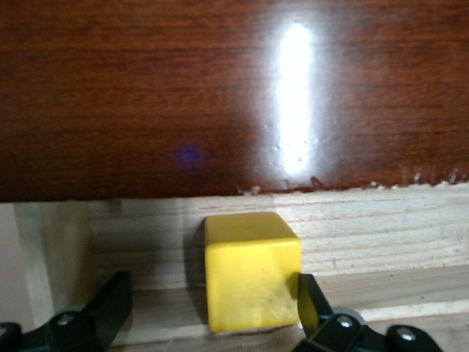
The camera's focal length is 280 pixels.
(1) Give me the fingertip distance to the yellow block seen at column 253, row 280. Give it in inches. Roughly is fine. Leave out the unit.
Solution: 1
